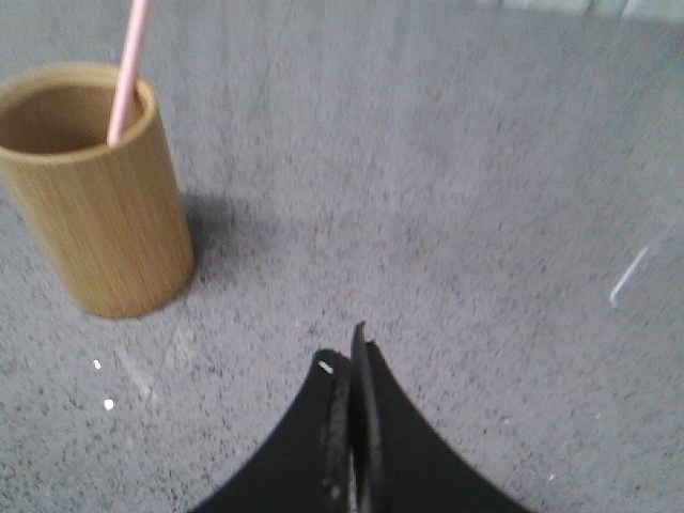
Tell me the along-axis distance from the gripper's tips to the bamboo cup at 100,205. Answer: 0.146 meters.
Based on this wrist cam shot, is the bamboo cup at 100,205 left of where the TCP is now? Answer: Yep.
